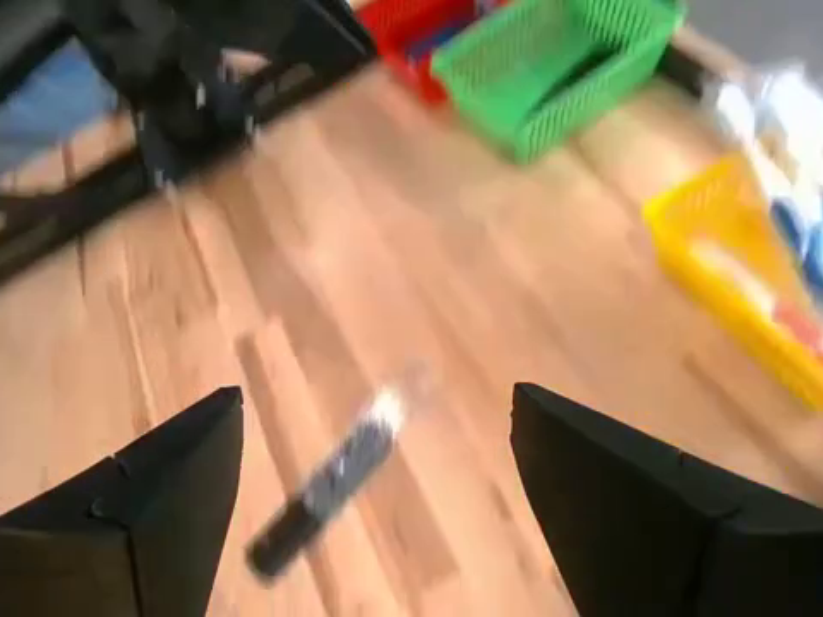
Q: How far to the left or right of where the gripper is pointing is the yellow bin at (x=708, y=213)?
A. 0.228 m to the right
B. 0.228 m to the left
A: A.
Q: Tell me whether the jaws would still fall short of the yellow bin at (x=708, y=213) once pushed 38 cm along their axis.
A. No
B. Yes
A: A.
